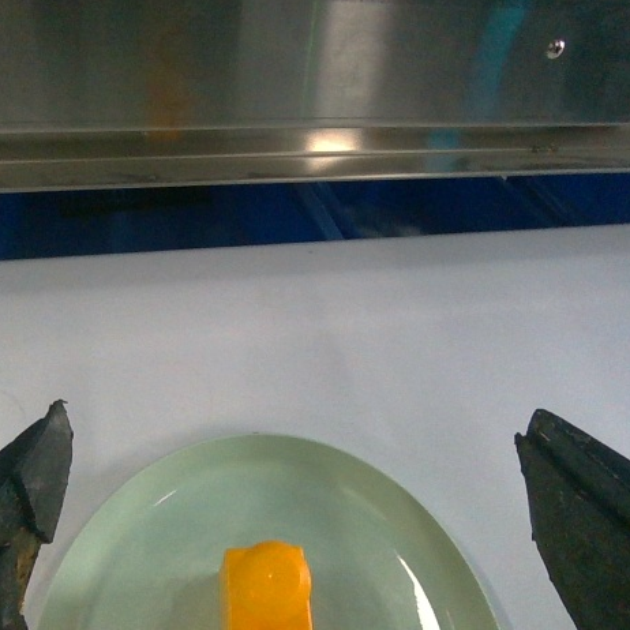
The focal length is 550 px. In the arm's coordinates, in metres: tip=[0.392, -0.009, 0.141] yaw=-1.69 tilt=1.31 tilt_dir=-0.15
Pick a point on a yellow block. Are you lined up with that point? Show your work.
Yellow block: at (265, 587)
Going straight down, the gripper lands: below the picture
Gap right in the picture ≈ 0.007 m
Gap up in the picture ≈ 0.011 m
Picture right, in the arm's axes = (cos(yaw), sin(yaw)) = (cos(-1.69), sin(-1.69)) = (-0.119, -0.993)
Picture up, in the arm's axes = (-sin(yaw), cos(yaw)) = (0.993, -0.119)
Move = gap right * picture right + gap up * picture up = 0.007 * (-0.119, -0.993) + 0.011 * (0.993, -0.119) = (0.010, -0.008) m
Target = tip + move = (0.392, -0.009) + (0.010, -0.008) = (0.402, -0.017) m
Distance to move = sqrt(0.010^2 + (-0.008)^2) = 0.013 m
Lined up (within 0.02 m)? 0.013 < 0.02, so yes
